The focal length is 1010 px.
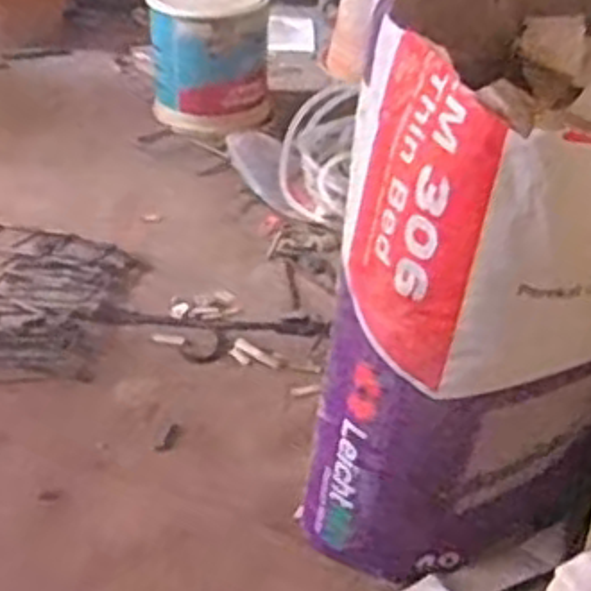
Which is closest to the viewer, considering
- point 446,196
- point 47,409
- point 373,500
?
point 446,196

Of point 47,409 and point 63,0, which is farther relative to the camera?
point 63,0

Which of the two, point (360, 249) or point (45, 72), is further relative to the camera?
point (45, 72)

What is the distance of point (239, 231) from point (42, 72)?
0.71 meters

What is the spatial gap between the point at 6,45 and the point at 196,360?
1064 mm

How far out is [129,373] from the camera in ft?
3.52

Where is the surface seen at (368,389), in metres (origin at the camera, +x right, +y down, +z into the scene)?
(0.052, 0.067, 0.725)

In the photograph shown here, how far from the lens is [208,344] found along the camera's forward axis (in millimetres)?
1108

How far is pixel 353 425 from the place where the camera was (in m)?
0.75

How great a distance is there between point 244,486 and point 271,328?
0.25m

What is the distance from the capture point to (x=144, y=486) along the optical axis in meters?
0.93

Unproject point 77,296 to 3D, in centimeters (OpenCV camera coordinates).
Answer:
(-24.9, 0.1, 116.7)

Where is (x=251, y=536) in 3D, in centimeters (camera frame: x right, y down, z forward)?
(-3.8, 20.7, 87.4)

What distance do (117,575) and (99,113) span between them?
3.436ft

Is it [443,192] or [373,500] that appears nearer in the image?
[443,192]

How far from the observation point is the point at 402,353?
0.69 metres

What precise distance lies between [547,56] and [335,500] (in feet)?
1.27

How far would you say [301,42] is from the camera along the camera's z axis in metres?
2.00

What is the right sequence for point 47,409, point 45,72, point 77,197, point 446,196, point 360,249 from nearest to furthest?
point 446,196 < point 360,249 < point 47,409 < point 77,197 < point 45,72

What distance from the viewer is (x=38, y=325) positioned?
111.9 centimetres

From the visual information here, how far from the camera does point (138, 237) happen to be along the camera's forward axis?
4.285 ft

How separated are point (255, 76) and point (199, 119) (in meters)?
0.11

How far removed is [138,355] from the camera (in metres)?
1.10
